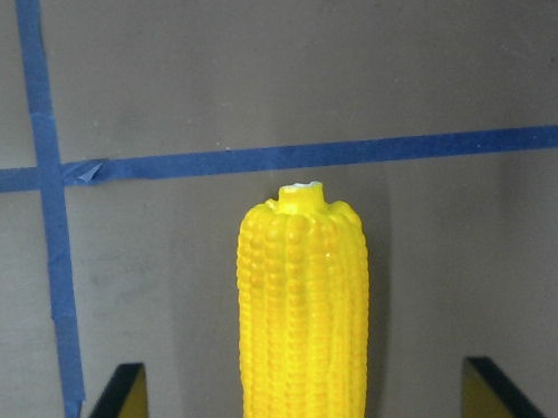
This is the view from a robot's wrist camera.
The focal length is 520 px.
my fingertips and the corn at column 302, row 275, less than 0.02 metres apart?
No
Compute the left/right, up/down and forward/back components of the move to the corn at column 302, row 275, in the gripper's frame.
Right by 0.002 metres; up by 0.023 metres; forward by 0.027 metres
